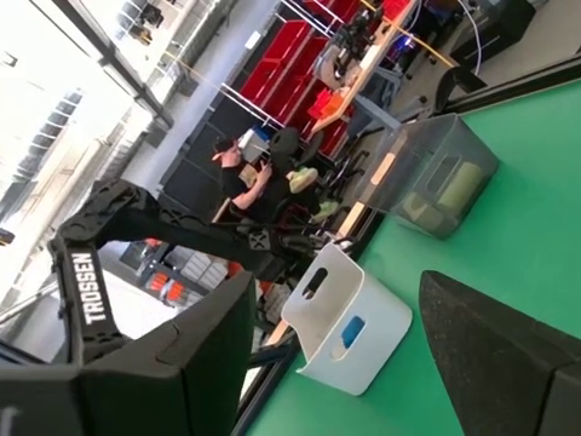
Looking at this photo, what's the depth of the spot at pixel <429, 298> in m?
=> 0.10
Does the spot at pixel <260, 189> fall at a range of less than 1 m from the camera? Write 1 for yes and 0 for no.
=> 0
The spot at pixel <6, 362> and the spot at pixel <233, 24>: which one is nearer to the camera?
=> spot at pixel <6, 362>
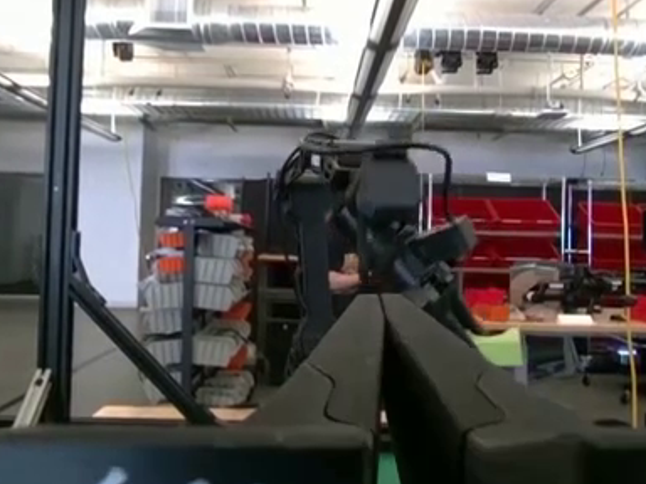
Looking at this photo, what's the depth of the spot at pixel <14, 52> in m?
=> 4.06
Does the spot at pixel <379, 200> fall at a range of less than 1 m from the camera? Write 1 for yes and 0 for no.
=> 1
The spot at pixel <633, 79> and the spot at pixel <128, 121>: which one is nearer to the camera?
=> spot at pixel <633, 79>
